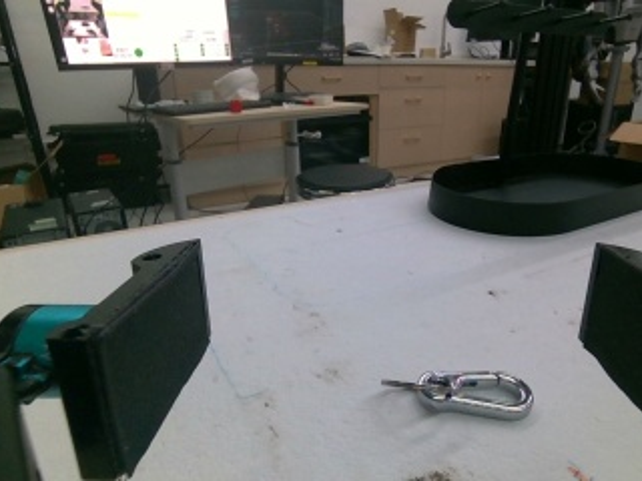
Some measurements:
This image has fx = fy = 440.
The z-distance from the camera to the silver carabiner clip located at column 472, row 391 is 0.191 m.
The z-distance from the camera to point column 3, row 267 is 0.341 m.
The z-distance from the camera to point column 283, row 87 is 2.041 m.
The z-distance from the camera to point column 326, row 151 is 2.772 m.
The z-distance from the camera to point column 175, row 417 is 0.187 m.
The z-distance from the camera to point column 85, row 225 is 1.512 m.
